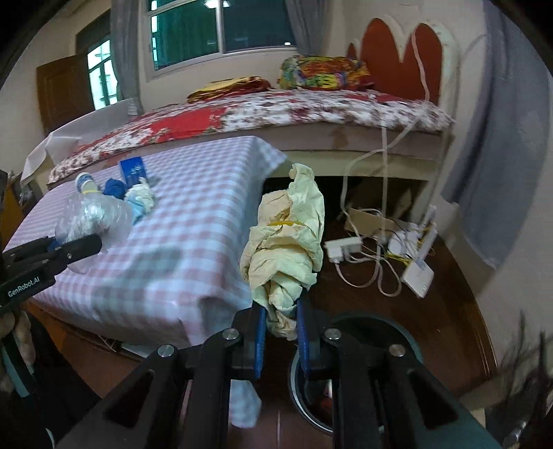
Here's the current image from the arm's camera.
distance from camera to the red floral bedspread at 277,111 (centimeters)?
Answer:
55
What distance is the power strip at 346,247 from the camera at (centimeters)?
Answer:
75
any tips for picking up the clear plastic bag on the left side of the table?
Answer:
pinch a bunched fold gently
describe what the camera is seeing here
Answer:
A gripper holds a crumpled pale yellow-green item over a dark round bin in a bedroom, next to a table with a checkered cloth and a bed behind it.
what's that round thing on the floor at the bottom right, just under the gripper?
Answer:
a dark round bin
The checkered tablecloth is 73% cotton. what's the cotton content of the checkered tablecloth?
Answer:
73%
